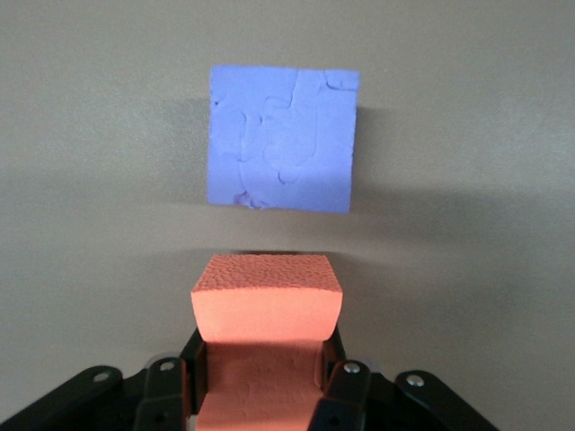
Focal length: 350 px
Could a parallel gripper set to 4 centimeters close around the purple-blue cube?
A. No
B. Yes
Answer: A.
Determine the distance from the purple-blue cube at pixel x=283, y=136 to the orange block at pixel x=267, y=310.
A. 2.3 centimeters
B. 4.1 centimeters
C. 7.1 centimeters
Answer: C.
